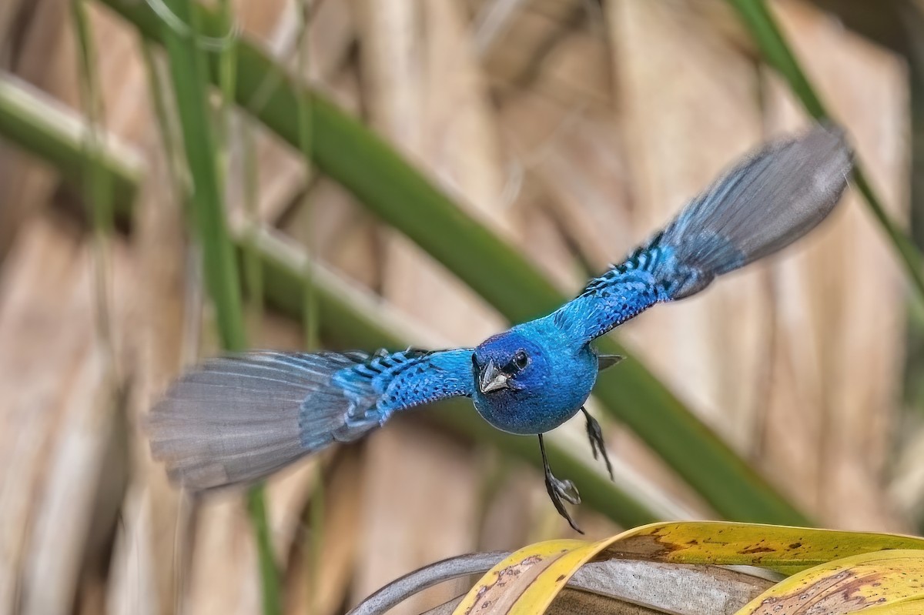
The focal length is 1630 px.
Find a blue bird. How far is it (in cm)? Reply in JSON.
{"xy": [507, 364], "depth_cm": 43.1}
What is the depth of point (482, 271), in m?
0.500
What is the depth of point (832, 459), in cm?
60.5
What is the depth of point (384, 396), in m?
0.442
